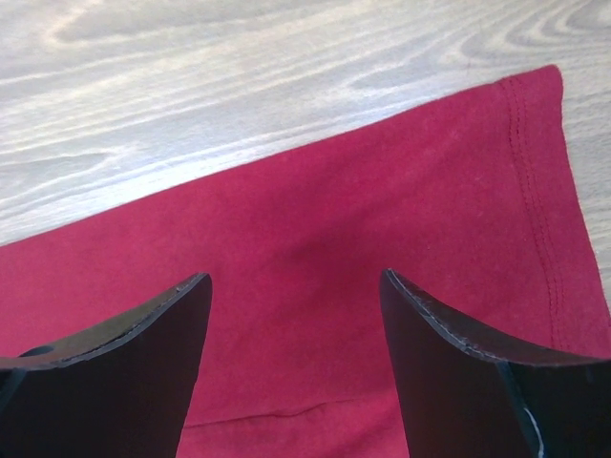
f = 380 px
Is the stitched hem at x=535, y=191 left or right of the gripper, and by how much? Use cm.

right: 12.0 cm

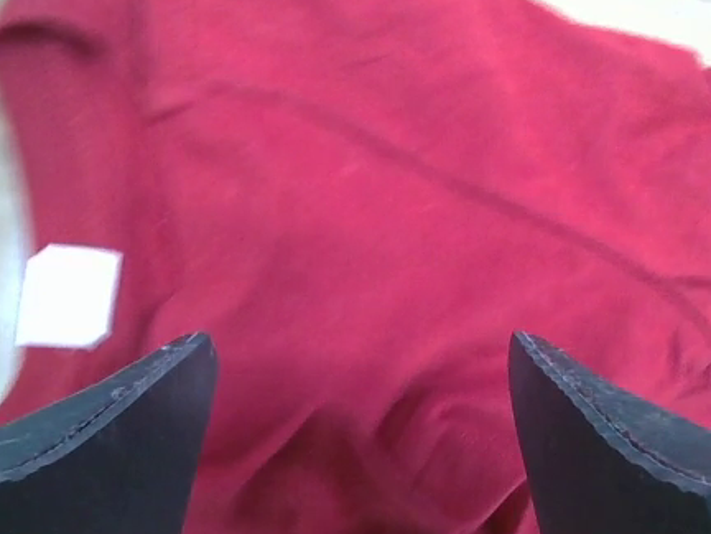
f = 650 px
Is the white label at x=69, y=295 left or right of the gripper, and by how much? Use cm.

left: 8.7 cm

